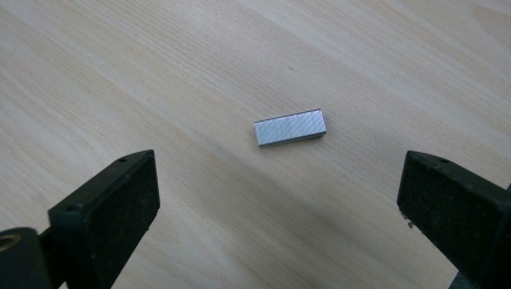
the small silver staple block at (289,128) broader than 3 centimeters no
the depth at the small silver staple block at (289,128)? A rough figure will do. The camera is 13 centimeters from the small silver staple block at (289,128).
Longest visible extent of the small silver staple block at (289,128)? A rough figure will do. Maybe 3 centimeters.
